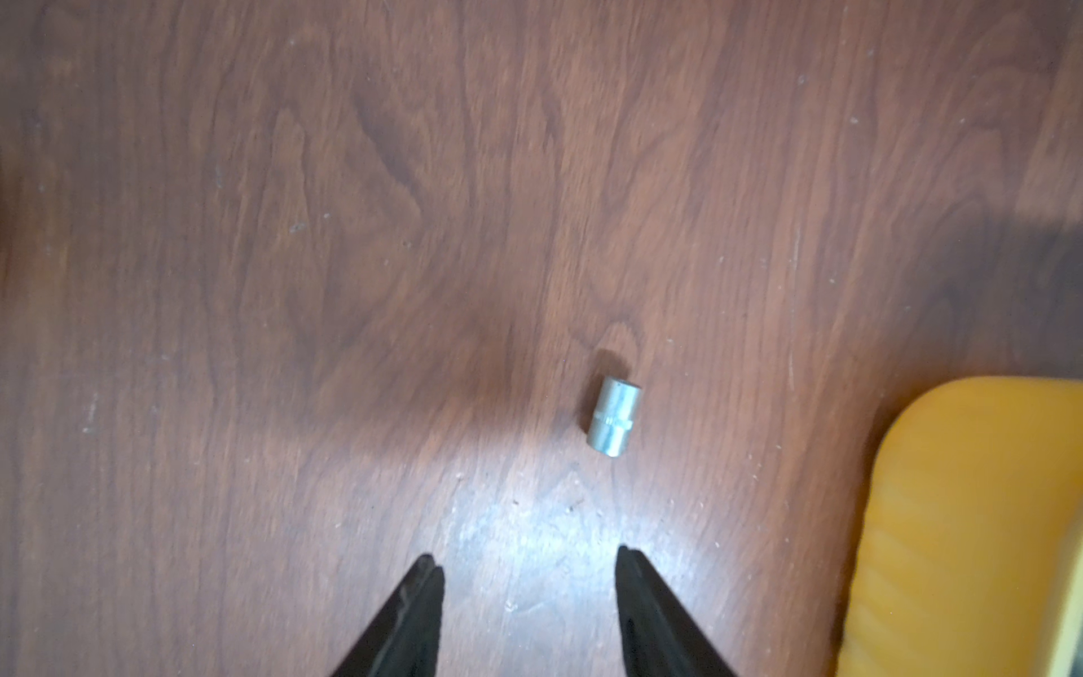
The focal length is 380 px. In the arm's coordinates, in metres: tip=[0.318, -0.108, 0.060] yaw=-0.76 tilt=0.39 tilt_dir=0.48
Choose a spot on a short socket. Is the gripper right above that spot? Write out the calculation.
Short socket: pixel (613, 417)
Going straight down, the gripper lands at: (517, 478)
Offset right in the picture ≈ 0.032 m
Offset up in the picture ≈ 0.024 m
Picture right, in the arm's axes = (cos(yaw), sin(yaw)) = (cos(-0.76), sin(-0.76)) = (0.725, -0.689)
Picture up, in the arm's axes = (-sin(yaw), cos(yaw)) = (0.689, 0.725)
Move = offset right × picture right + offset up × picture up = 0.032 × (0.725, -0.689) + 0.024 × (0.689, 0.725) = (0.040, -0.005) m
Goal = tip + move = (0.318, -0.108) + (0.040, -0.005) = (0.358, -0.113) m
Length of the move = √(0.040² + (-0.005)²) = 0.040 m
Lined up (within 0.02 m)? 0.040 ≥ 0.02, so no
